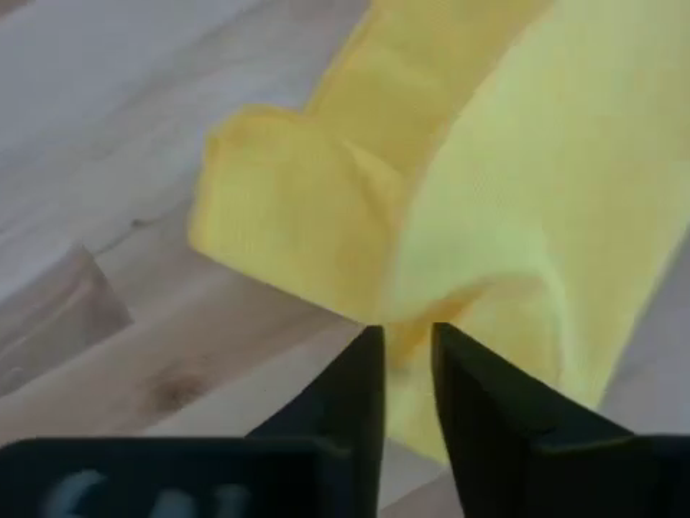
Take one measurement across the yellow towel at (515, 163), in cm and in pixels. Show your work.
Physical size ≈ 16.6 cm
Edge pixels: (340, 54), (667, 258)
Size in pixels = sqrt((667 - 340)^2 + (258 - 54)^2) = 385 px
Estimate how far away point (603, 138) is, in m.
0.19
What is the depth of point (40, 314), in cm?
19.7
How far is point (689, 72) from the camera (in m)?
0.19
